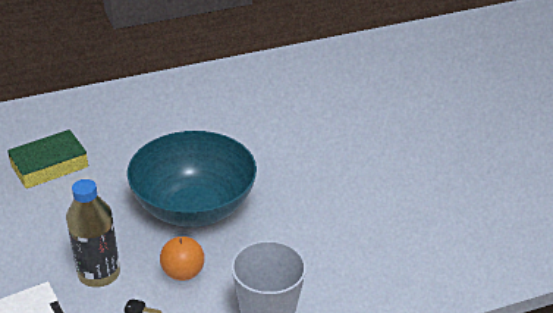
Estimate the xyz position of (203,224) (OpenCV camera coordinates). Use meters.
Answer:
(-0.102, 0.093, 1.152)

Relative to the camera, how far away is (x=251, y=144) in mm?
1350

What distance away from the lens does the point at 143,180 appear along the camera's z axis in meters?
1.222

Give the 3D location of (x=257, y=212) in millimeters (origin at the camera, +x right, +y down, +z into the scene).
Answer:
(-28, 82, 1222)

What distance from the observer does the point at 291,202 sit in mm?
1242

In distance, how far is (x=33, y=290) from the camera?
878 millimetres

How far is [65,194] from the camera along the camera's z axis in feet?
4.082

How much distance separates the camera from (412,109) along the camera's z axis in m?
1.436

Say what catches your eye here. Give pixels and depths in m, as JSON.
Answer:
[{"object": "cup", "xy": [269, 275], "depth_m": 1.053}]

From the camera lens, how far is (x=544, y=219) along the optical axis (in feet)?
4.014

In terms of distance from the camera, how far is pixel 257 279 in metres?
1.052
